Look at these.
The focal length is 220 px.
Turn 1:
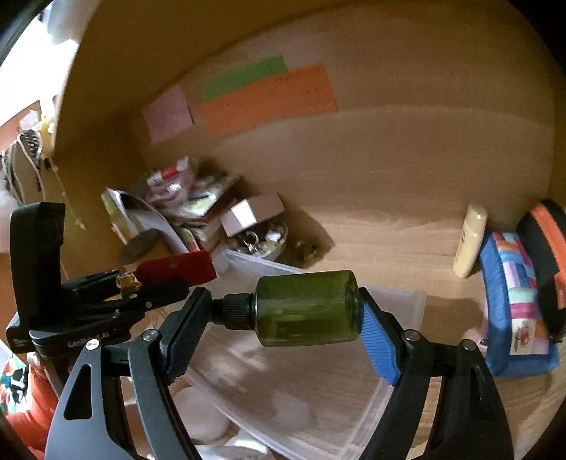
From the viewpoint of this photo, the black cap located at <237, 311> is 10.4 cm away.
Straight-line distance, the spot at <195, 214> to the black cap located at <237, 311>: 22.0 cm.
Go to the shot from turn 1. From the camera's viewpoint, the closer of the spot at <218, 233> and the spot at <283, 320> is the spot at <283, 320>.
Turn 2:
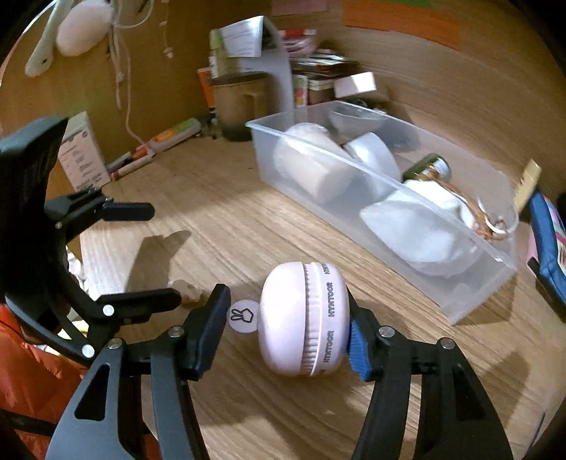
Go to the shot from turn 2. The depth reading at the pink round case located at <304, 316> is 8.2 cm.
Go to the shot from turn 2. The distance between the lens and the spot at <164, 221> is 21.9 cm.
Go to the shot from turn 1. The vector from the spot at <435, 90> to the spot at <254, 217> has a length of 27.9 cm.
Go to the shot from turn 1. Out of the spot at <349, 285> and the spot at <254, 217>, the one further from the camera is the spot at <254, 217>.
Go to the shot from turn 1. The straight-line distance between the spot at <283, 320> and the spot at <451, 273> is 27.6 cm.
